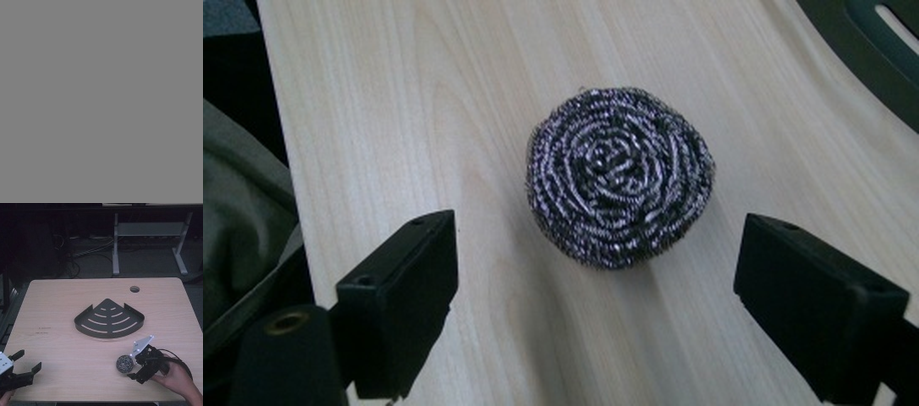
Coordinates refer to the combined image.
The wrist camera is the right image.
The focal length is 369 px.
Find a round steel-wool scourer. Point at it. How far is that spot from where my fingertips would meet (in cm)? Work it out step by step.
Where the fingertips would meet: at (589, 224), depth ≈ 11.2 cm
Round steel-wool scourer: at (621, 175), depth ≈ 10.9 cm
Ahead = object depth - fingertip depth = 10.9 - 11.2 = -0.3 cm
Right of the fingertips ≈ 0.9 cm
Down from the fingertips ≈ -1.5 cm
Straight-line distance = √(ahead² + right² + down²) = √((-0.3)² + 0.9² + (-1.5)²) = 1.8 cm
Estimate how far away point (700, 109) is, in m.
0.155
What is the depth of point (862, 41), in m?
0.159
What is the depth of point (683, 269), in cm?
14.0
